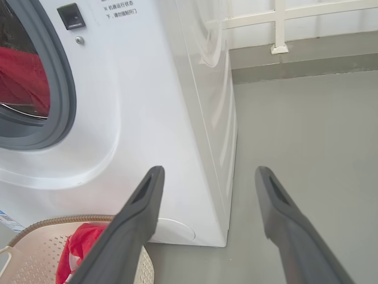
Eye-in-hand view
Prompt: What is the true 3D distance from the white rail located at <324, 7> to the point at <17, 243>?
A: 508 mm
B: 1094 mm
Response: B: 1094 mm

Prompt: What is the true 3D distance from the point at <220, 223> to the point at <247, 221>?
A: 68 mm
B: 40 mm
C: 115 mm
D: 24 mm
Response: C: 115 mm

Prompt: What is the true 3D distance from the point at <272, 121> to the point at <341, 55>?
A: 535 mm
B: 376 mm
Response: B: 376 mm

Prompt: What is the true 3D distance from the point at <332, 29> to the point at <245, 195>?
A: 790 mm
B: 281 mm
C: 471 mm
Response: A: 790 mm

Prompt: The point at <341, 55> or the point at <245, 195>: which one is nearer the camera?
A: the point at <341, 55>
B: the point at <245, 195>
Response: B: the point at <245, 195>

